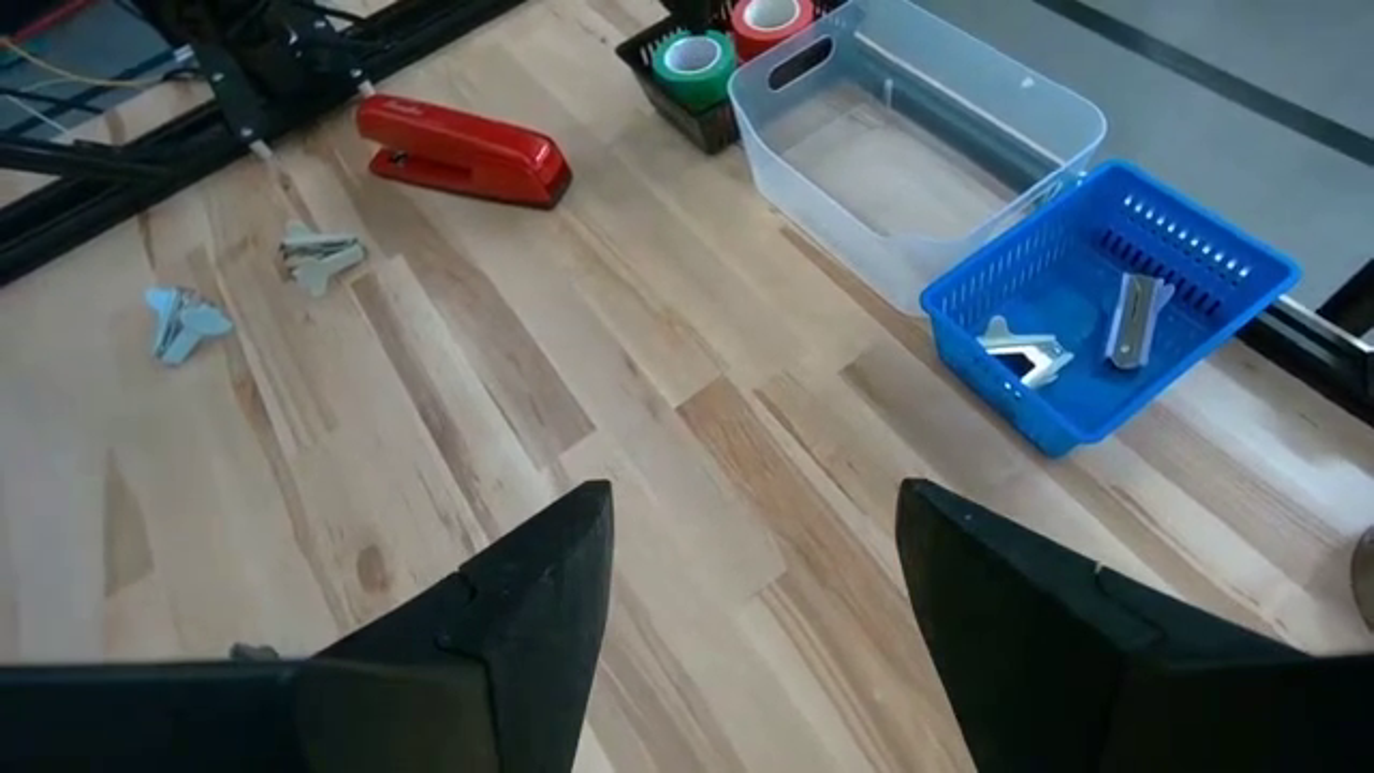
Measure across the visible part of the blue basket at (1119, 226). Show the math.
Actual size: about 15.4 cm
Edge pixels: (979, 392), (1203, 211)
Size in the image = sqrt((1203 - 979)^2 + (392 - 211)^2) = 288 px
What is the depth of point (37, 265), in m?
0.593
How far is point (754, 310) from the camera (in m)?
0.455
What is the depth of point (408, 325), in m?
0.497
